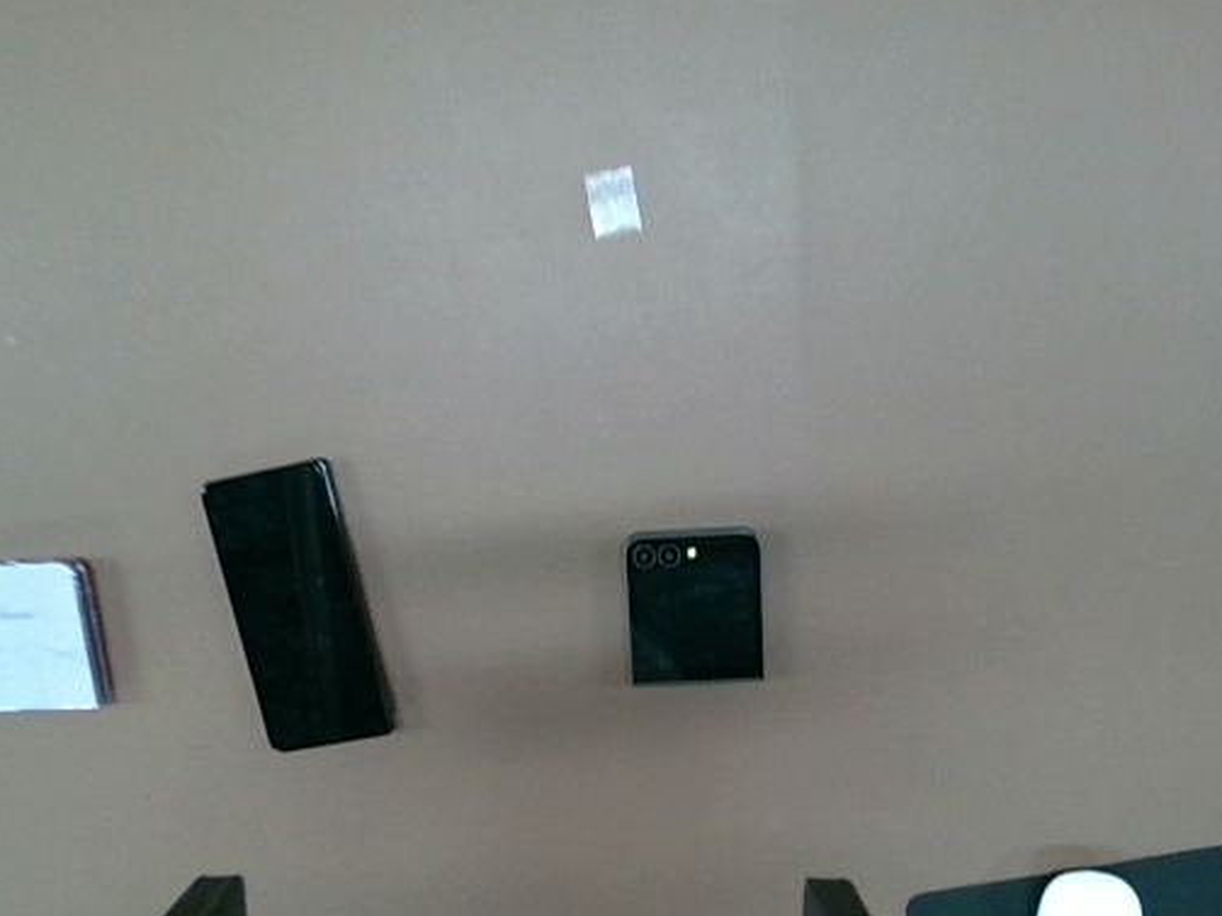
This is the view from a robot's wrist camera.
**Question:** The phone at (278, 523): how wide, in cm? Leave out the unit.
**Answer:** 7

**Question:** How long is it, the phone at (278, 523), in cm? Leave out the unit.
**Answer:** 16

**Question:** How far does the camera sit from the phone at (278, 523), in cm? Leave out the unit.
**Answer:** 51

